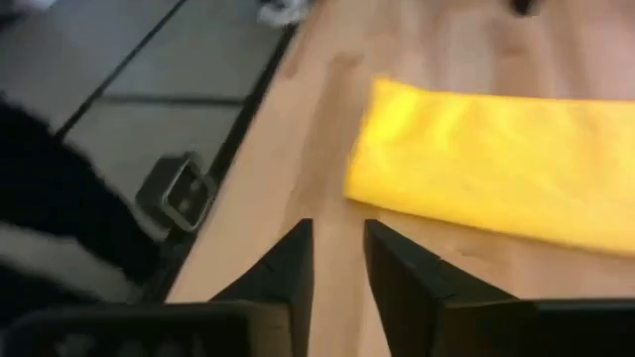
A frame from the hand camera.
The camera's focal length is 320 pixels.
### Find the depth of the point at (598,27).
349 millimetres

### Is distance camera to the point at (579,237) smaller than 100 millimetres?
no

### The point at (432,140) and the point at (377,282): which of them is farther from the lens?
the point at (432,140)

